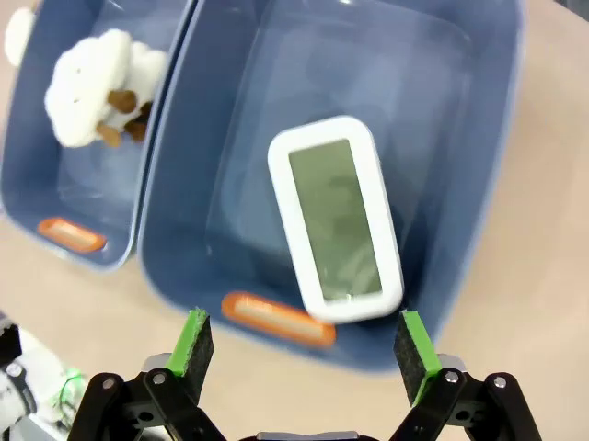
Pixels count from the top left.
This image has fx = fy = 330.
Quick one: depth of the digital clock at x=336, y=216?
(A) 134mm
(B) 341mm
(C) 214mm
C
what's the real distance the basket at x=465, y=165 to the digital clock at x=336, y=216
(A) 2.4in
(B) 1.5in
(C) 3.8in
C
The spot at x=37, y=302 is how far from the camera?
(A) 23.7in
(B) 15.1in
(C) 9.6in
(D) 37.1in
B
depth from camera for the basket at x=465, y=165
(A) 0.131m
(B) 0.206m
B
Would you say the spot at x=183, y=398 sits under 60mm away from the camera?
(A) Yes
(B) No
B
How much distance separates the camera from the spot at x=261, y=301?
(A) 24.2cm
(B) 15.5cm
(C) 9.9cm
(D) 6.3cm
A
